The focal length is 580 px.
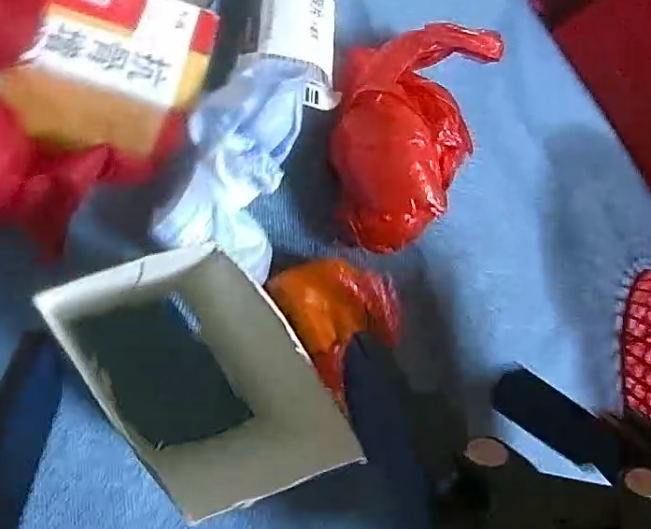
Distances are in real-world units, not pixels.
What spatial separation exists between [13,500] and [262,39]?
7.66 inches

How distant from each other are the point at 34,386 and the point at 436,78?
27.3cm

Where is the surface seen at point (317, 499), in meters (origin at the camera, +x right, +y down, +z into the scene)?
(0.000, 0.087, 0.201)

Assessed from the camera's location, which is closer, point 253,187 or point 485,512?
point 485,512

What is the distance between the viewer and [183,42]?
171mm

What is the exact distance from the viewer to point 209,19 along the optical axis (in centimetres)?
18.2

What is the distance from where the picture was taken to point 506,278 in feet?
0.954

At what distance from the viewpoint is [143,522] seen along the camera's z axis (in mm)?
166

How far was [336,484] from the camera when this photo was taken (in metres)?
0.207

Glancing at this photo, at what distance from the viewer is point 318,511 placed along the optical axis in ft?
0.657

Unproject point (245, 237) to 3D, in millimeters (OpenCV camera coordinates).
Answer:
(-27, -9, 189)

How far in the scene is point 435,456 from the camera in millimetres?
87

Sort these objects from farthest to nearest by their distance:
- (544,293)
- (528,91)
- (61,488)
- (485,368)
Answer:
(528,91) > (544,293) > (485,368) > (61,488)

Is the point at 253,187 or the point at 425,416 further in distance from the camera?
the point at 253,187

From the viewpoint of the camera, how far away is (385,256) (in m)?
0.244

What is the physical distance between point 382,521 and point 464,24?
0.977ft

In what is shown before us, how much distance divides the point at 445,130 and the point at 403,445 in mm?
150

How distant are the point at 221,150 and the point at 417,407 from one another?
106mm

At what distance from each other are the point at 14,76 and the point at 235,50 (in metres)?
0.106

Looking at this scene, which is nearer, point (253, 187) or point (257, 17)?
point (253, 187)

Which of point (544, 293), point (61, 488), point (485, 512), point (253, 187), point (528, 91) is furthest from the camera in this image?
point (528, 91)

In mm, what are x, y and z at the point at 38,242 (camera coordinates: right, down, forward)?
(-90, -6, 164)

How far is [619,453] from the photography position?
0.611 ft
